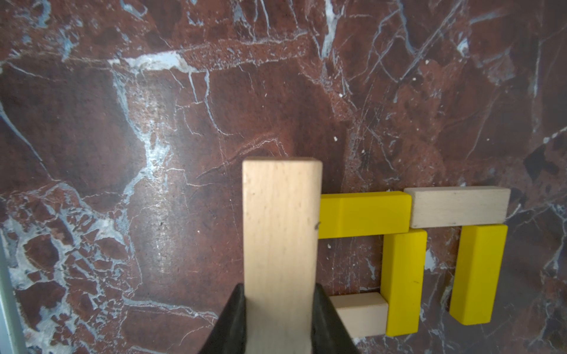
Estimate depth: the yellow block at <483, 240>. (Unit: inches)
6.8 in.
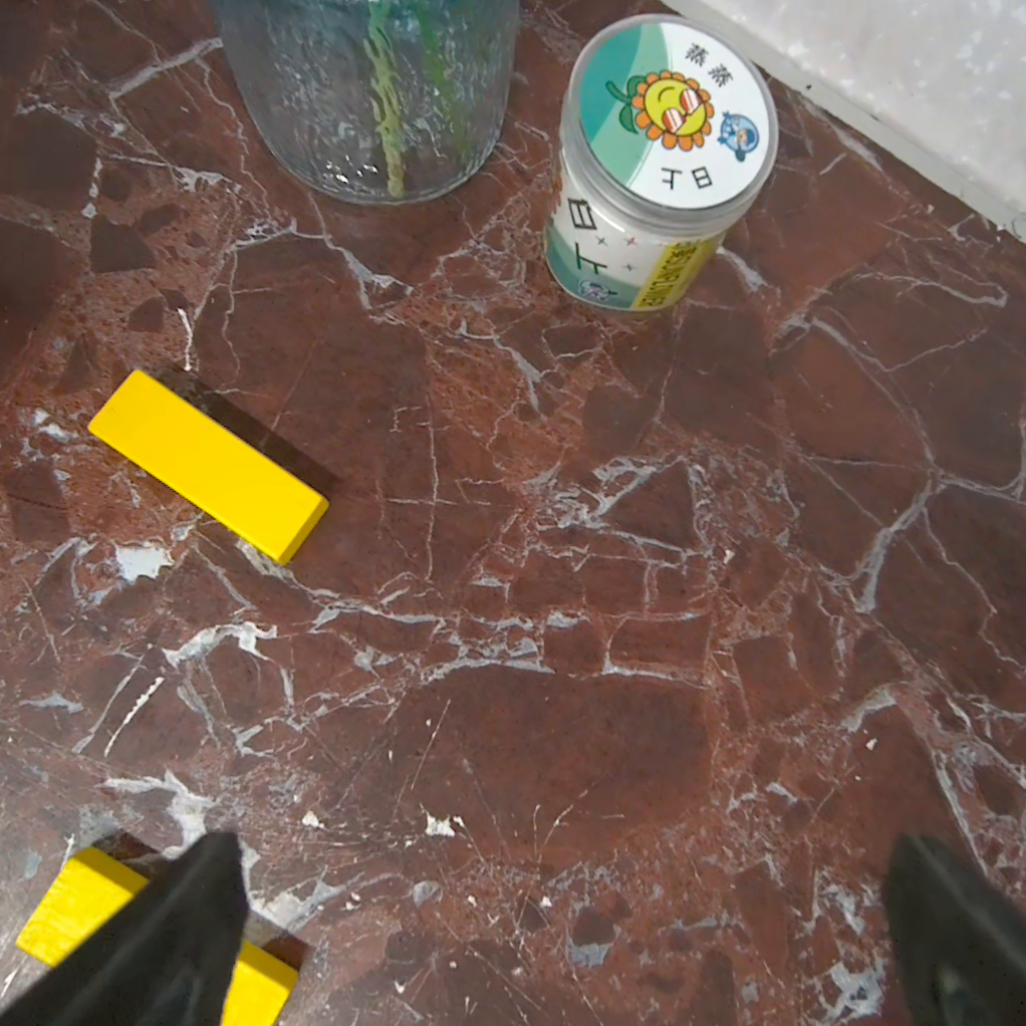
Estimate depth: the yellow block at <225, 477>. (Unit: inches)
10.7 in.
